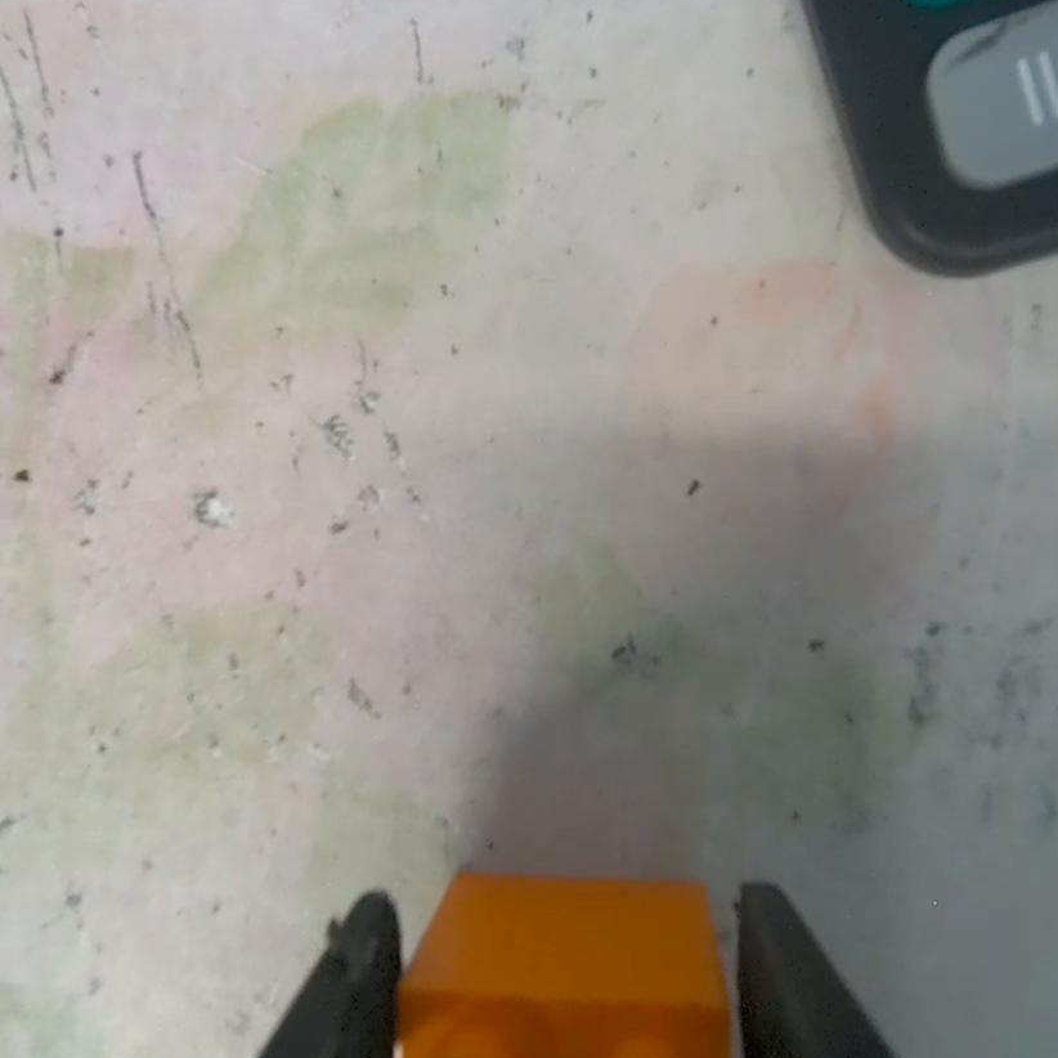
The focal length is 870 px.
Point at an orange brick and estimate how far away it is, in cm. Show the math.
Position in the image: (565, 1012)
Endpoints: (399, 1025), (729, 1025)
Span in the image = 729 - 399 = 330 px
Actual span ≈ 2.8 cm
Distance = focal length * actual span / span in the image = 870 * 2.8 / 330 = 7.4 cm
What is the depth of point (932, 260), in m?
0.107
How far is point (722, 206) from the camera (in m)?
0.119
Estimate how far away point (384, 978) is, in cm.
8.3
